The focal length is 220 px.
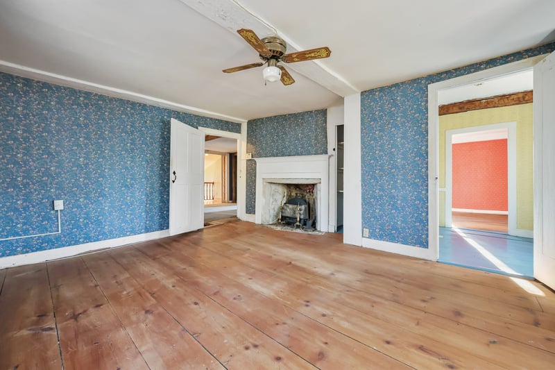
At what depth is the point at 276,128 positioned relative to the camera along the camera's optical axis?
4.85m

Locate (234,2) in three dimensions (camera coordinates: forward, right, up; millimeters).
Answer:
(1593, -308, 1317)

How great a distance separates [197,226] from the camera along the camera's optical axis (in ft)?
14.0

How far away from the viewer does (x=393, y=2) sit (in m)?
1.62

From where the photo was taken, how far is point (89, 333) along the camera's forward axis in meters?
1.42

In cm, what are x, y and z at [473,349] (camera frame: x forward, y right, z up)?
(128, 114, -95)

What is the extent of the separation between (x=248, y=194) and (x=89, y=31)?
3792 mm

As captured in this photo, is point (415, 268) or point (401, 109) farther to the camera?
point (401, 109)

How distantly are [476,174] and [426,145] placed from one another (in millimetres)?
6061

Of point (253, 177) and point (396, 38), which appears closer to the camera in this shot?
point (396, 38)

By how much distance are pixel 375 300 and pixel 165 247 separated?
284cm

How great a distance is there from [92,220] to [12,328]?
6.34ft

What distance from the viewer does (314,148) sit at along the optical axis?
4.42 metres

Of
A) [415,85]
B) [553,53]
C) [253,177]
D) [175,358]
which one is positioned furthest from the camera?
[253,177]

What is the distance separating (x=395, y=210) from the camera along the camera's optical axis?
3.05m

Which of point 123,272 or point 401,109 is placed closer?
point 123,272

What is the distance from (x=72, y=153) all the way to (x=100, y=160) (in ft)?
0.99

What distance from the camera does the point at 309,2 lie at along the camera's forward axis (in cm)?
162

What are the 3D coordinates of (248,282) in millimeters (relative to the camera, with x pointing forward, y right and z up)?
(2129, -278, -937)

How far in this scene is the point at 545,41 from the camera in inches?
83.4

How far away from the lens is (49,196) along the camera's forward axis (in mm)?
2811

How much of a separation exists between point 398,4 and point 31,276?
420 cm

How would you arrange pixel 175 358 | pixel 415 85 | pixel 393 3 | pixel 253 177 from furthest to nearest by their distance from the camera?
pixel 253 177 → pixel 415 85 → pixel 393 3 → pixel 175 358
